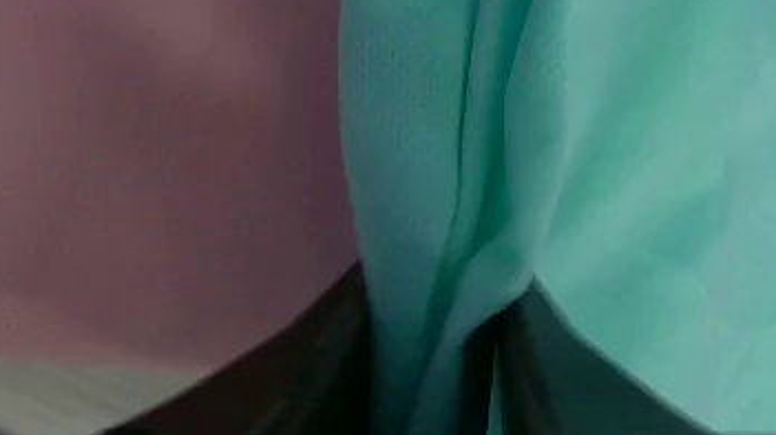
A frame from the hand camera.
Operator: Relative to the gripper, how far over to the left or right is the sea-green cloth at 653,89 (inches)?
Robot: right 1.7in
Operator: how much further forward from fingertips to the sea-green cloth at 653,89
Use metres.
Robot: about 0.055m
